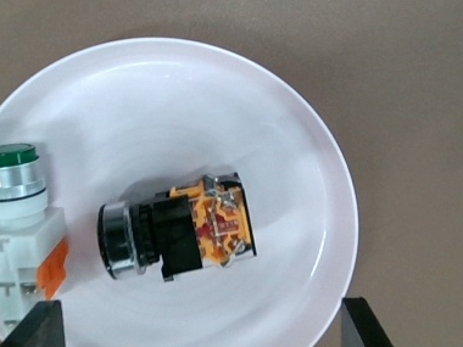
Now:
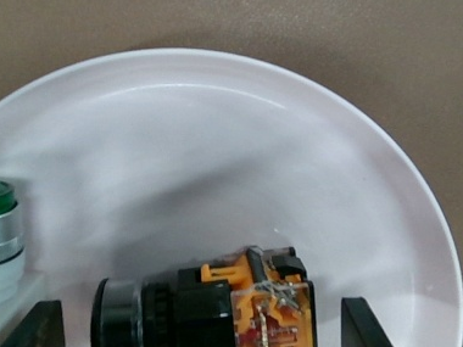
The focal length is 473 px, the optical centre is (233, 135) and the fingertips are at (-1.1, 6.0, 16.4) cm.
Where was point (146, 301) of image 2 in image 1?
[133, 215]
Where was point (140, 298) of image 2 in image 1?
[129, 214]
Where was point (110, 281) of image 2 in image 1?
[107, 205]
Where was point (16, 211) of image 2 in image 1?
[39, 161]
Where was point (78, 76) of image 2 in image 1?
[73, 63]
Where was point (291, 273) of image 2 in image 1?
[232, 185]
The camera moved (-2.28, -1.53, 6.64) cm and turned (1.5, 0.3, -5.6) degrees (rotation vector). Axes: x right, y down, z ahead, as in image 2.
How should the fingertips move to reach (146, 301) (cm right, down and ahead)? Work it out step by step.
In image 1: (133, 215)
Lens distortion: small
Without the rotation = (133, 215) rotated by (-1.5, -0.3, 5.6) degrees = (122, 218)
Shift in y = 218 - 301 = -83 px
Pixels from centre = 218 - 135 = 83 px
Depth = (focal length * move down - pixels from centre * move ahead) / shift = (473 * (-1.53) - 83 * 6.64) / (-83) = (-723.69 - 551.12) / (-83) = -1274.81 / (-83) = 15.4 cm
Right of the camera = (x - centre x) * depth / focal length = (146 - 233) * 15.4 / 473 = -2.8 cm
Down from the camera = (y - centre y) * depth / focal length = (301 - 135) * 15.4 / 473 = 5.4 cm
From the fingertips = (right, down, depth) - fingertips = (-2.8, 5.4, 15.4) - (-1.1, 6.0, 16.4) = (-1.7, -0.6, -1.0) cm
Between the fingers? yes
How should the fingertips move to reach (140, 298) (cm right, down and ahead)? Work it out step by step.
In image 1: (129, 214)
Lens distortion: small
Without the rotation = (129, 214) rotated by (-1.5, -0.3, 5.6) degrees = (118, 216)
Shift in y = 216 - 298 = -82 px
Pixels from centre = 216 - 135 = 81 px
Depth = (focal length * move down - pixels from centre * move ahead) / shift = (473 * (-1.53) - 81 * 6.64) / (-82) = (-723.69 - 537.84) / (-82) = -1261.53 / (-82) = 15.4 cm
Right of the camera = (x - centre x) * depth / focal length = (140 - 233) * 15.4 / 473 = -3.0 cm
Down from the camera = (y - centre y) * depth / focal length = (298 - 135) * 15.4 / 473 = 5.3 cm
From the fingertips = (right, down, depth) - fingertips = (-3.0, 5.3, 15.4) - (-1.1, 6.0, 16.4) = (-1.9, -0.7, -1.0) cm
Between the fingers? yes
